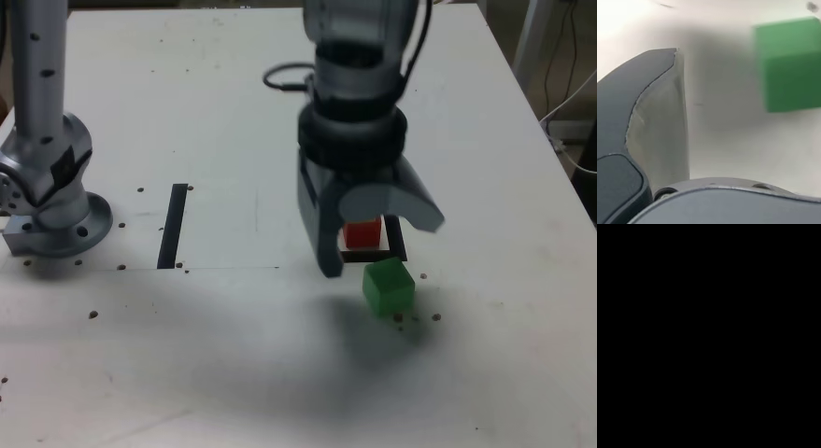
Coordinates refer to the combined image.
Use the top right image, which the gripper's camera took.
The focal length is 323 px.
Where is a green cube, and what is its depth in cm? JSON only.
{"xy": [795, 65], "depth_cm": 17.7}
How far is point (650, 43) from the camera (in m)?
0.214
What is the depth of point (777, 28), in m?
0.195
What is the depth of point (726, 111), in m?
0.244
